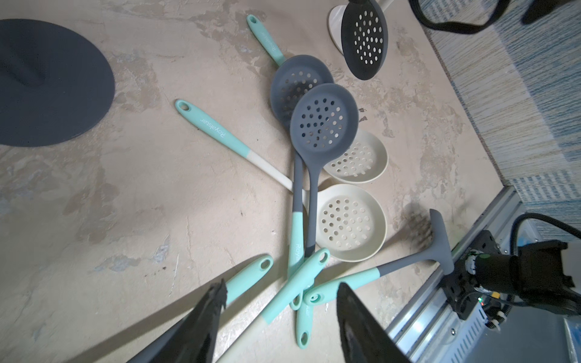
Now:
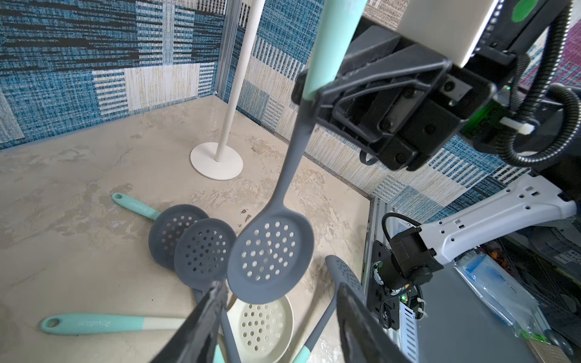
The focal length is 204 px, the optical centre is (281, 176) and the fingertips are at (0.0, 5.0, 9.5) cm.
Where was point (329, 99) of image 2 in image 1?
out of view
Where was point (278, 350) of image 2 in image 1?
[354, 254]
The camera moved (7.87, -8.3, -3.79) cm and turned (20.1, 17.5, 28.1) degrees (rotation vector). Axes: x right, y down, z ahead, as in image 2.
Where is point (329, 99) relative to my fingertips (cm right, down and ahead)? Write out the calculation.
Match in image 1: out of view, so can't triangulate
Estimated depth ~ 10.7 cm
Right of the camera ~ 2.5 cm
Down from the camera ~ -3.8 cm
From the fingertips = (right, down, depth) - fingertips = (2.5, -3.8, 10.7) - (0.0, 5.0, 9.5) = (2.5, -8.8, 1.2) cm
Is that point where the fingertips would close? no
